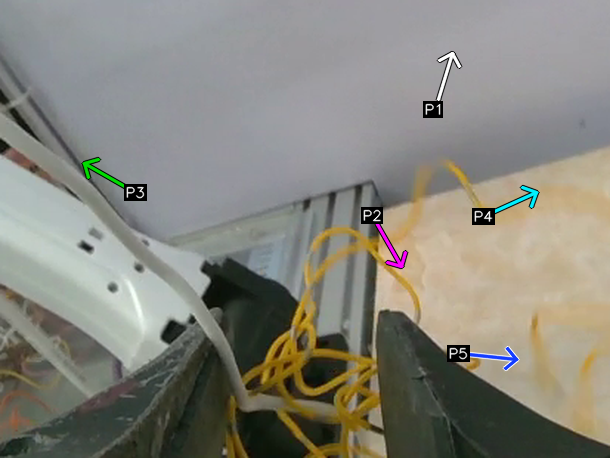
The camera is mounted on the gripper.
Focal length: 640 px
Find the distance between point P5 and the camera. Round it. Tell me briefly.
Roughly 17 inches from the viewpoint.
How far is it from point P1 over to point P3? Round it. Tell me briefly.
It comes to 16 inches.
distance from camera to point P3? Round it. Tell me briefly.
I'd estimate 28 inches.
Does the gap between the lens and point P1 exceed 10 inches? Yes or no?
yes
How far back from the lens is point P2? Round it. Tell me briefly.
It's 22 inches away.
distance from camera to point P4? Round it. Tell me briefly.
It's roughly 21 inches from the lens.
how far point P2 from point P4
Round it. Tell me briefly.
My estimate is 5 inches.
